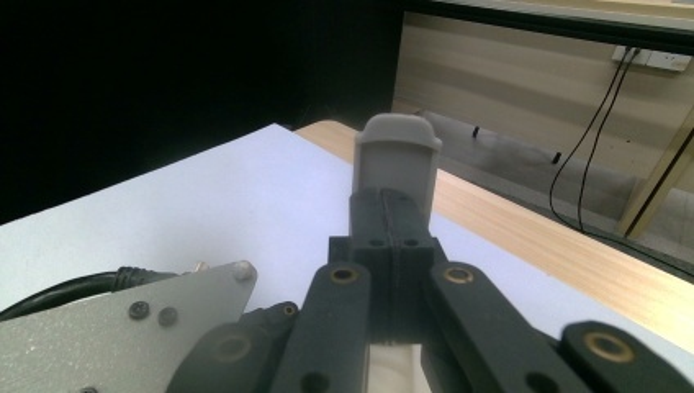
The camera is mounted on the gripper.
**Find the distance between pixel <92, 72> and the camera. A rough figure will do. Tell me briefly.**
Depth: 56cm.

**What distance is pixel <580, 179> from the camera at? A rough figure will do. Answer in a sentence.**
I'd say 156cm.

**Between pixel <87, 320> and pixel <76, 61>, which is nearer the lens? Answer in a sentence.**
Pretty sure it's pixel <87, 320>.

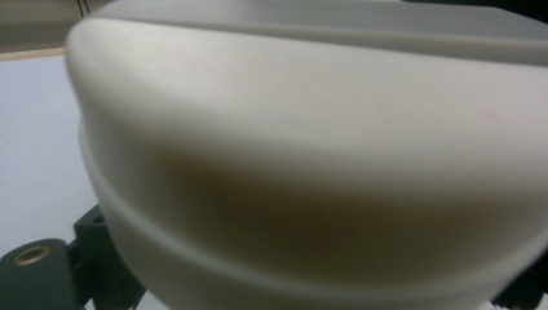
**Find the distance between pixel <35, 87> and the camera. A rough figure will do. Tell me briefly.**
Depth: 25cm.

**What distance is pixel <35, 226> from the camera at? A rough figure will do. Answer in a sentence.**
I'd say 15cm.

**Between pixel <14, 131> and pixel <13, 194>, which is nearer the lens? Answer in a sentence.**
Pretty sure it's pixel <13, 194>.

